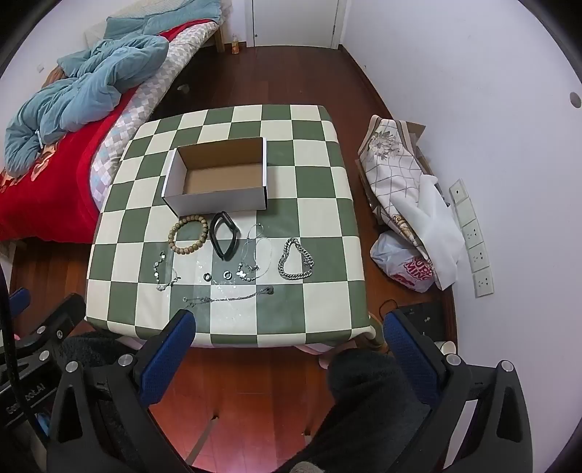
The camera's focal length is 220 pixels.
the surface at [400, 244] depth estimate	74 centimeters.
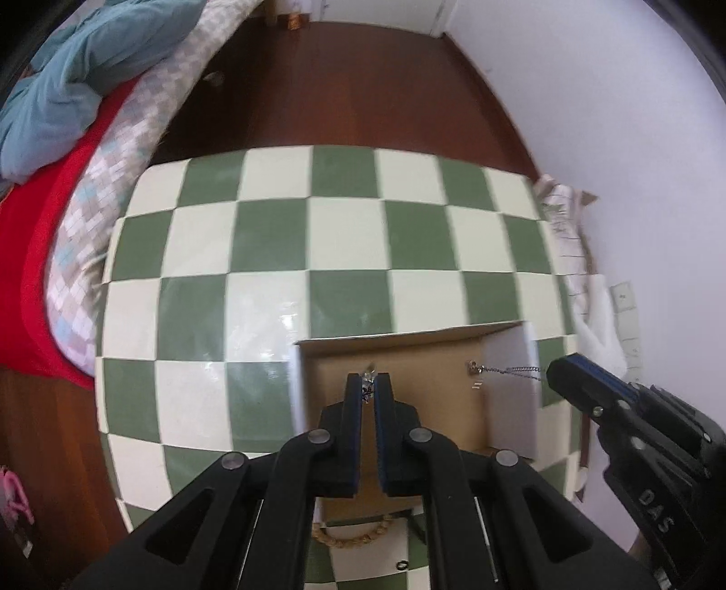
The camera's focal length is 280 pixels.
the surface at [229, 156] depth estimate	26 centimeters.
